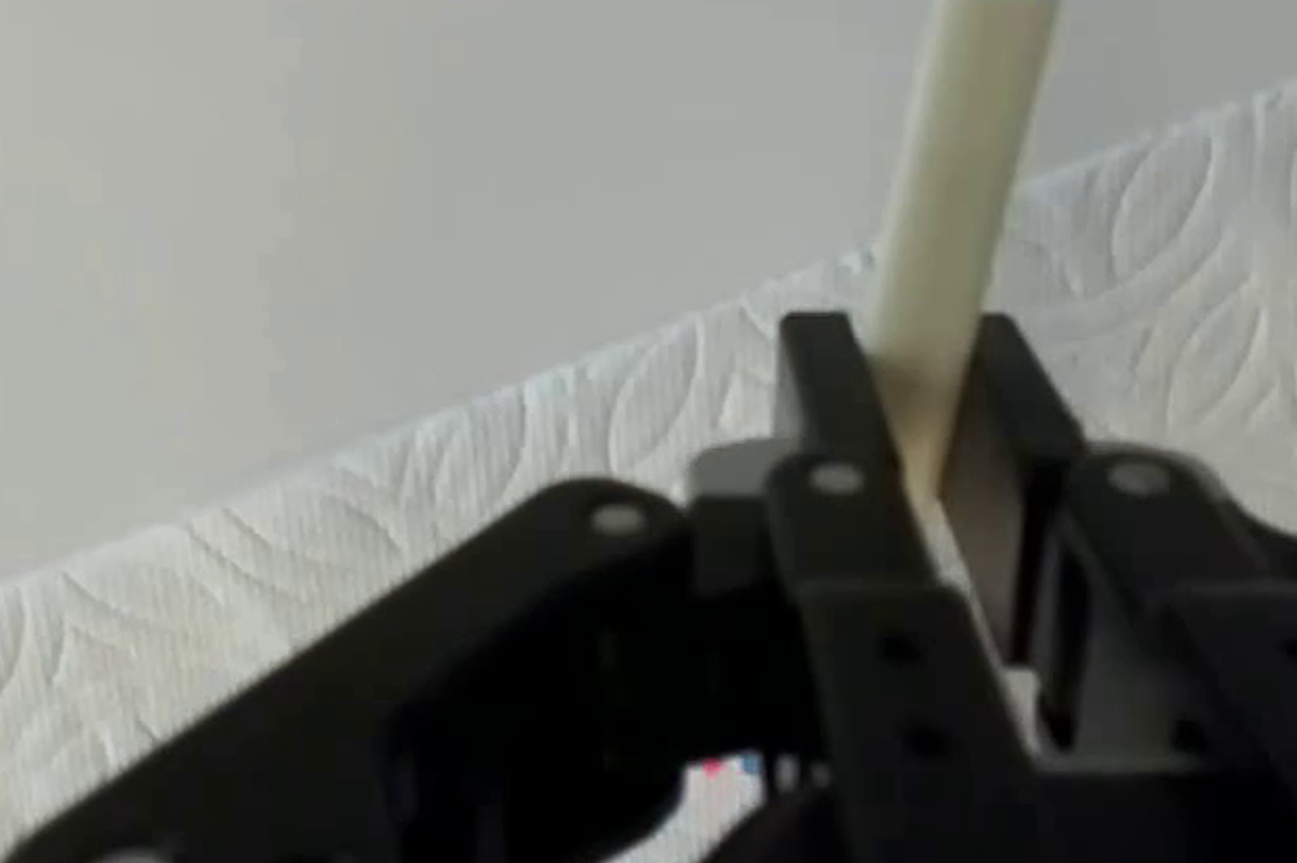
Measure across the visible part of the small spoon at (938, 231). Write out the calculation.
Real span ≈ 1.1 cm
Edge pixels: (885, 218), (997, 246)
Span in the image = √((997 - 885)² + (246 - 218)²) = 115 px
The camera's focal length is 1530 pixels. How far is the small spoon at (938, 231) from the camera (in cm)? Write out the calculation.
Distance from the camera = focal length · real span / span in the image = 1530 · 1.1 / 115 = 14.6 cm
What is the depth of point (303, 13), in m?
0.208
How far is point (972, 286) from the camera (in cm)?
15.2
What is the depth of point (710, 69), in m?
0.213
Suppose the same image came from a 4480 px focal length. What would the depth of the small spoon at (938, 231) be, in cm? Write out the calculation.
Distance from the camera = focal length · real span / span in the image = 4480 · 1.1 / 115 = 42.9 cm
